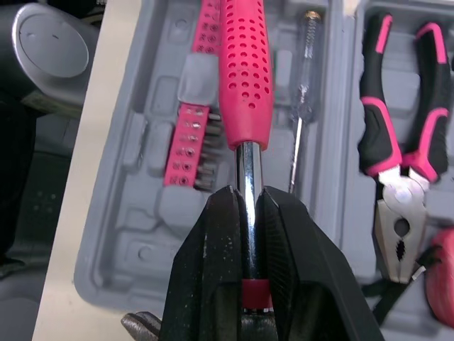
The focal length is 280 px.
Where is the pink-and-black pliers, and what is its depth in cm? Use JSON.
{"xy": [399, 226], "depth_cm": 14.5}
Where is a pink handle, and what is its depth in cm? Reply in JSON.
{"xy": [245, 63], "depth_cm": 11.5}
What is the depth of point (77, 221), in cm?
15.8
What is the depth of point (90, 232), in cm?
13.9
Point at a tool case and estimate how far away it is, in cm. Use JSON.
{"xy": [140, 218], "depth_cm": 15.0}
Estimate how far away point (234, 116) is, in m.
0.108
